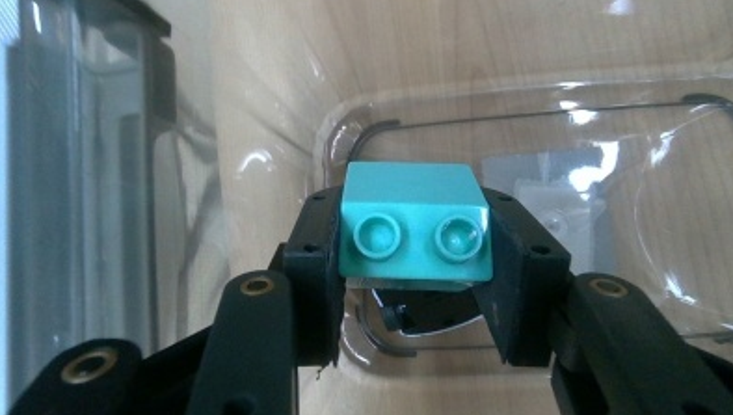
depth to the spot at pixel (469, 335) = 7.0 inches
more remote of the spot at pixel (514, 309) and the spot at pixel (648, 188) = the spot at pixel (648, 188)
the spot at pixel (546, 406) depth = 6.8 inches
